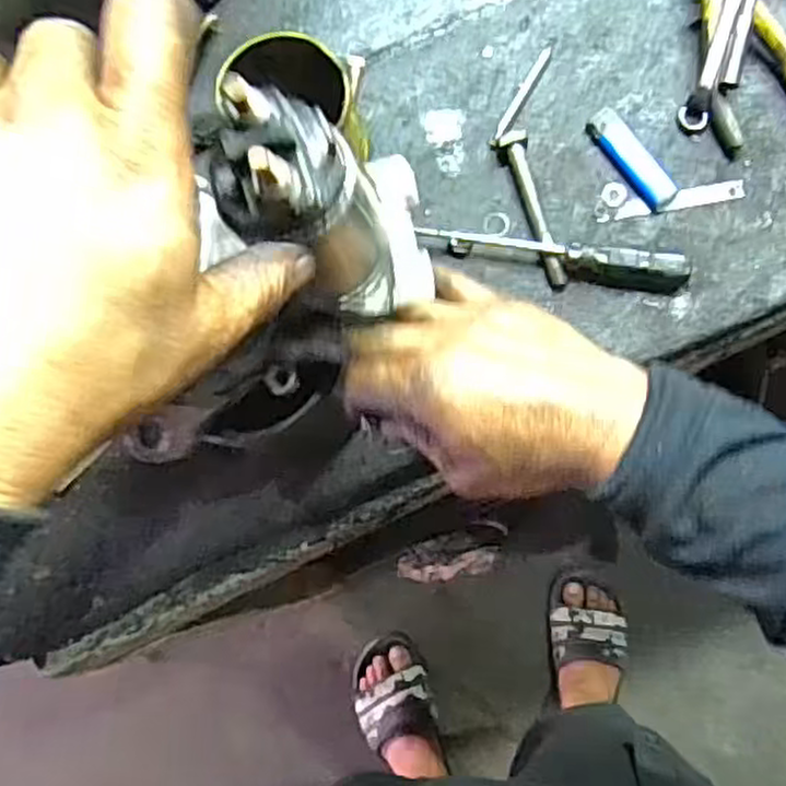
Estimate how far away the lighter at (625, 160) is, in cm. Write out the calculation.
Edges: (595, 115), (667, 205)
True span across the line of sight: about 8.3 cm
Span in pixels = sqrt((667 - 595)^2 + (205 - 115)^2) = 115 px
Focal length: about 800 px
Distance = focal length * true span / span in pixels = 800 * 8.3 / 115 = 57.7 cm
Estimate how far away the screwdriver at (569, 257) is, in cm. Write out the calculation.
Edges: (427, 248), (691, 276)
True span across the line of sight: about 18.3 cm
Span in pixels = sqrt((691 - 427)^2 + (276 - 248)^2) = 265 px
Distance = focal length * true span / span in pixels = 800 * 18.3 / 265 = 55.2 cm
